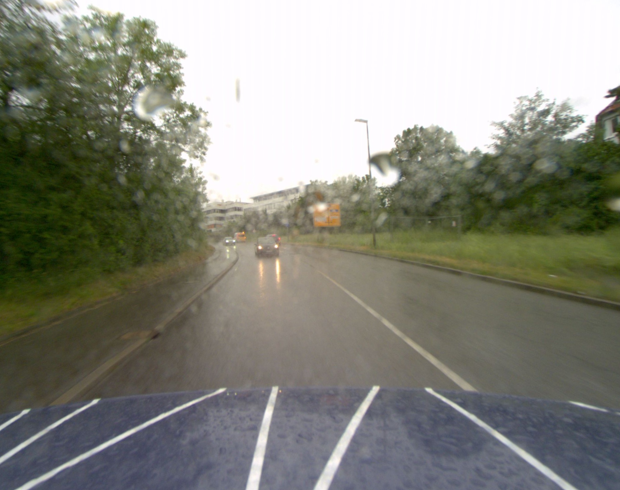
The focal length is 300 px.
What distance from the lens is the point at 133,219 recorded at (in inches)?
417

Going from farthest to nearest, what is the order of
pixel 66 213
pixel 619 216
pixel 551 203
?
pixel 551 203 > pixel 619 216 > pixel 66 213

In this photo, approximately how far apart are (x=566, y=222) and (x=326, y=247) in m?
15.5

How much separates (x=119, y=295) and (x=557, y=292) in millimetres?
10554

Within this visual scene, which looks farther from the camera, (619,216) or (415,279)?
(619,216)

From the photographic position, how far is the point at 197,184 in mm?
23634

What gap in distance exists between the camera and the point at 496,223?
85.9 ft

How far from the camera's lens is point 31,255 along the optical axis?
7.02 m

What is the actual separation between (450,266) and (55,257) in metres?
12.0

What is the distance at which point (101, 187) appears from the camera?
29.5 ft

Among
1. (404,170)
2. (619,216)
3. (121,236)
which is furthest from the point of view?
(404,170)

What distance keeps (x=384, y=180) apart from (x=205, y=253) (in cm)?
2788

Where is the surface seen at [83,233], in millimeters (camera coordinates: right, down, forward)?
(-5956, -304, 7153)

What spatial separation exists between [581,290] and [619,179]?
18.1 metres

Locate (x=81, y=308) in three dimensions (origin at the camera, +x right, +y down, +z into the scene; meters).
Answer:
(-5.34, 1.49, 6.42)

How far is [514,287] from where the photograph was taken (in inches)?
298

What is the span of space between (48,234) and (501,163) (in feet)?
112

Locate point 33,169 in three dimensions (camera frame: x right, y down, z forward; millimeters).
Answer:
(-7604, -2059, 7296)

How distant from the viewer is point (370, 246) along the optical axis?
794 inches

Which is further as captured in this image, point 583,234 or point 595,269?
point 583,234

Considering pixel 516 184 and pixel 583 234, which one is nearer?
pixel 583 234

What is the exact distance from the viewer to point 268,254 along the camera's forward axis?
22.2 meters

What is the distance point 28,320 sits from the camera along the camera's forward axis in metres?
5.39
